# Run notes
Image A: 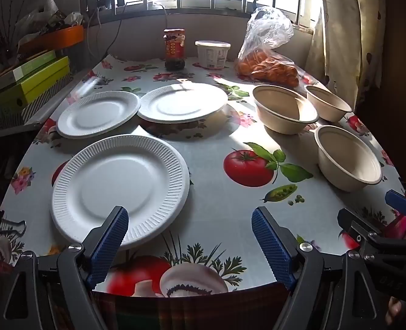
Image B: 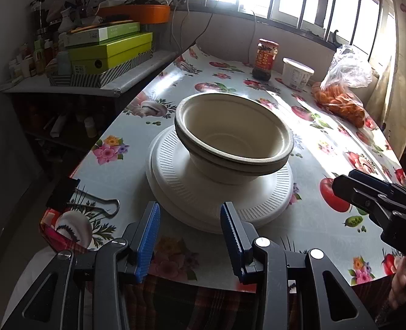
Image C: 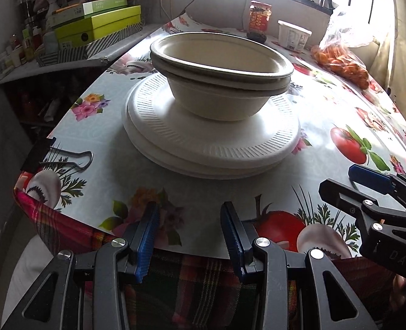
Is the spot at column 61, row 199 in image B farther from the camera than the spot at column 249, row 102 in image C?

yes

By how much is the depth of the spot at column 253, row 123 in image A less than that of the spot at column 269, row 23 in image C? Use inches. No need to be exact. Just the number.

10

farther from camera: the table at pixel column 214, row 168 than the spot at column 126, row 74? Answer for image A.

no

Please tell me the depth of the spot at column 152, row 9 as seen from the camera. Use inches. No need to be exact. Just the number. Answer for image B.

19

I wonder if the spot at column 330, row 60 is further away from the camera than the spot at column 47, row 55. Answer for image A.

yes

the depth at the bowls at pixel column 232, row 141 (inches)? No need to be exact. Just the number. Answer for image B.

9

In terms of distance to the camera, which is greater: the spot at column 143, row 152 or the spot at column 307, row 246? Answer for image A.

spot at column 143, row 152

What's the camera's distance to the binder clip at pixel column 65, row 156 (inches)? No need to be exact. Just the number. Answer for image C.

6

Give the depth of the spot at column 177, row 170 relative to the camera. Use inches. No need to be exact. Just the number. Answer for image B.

8

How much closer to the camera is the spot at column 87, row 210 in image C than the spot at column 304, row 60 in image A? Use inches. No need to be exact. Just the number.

24

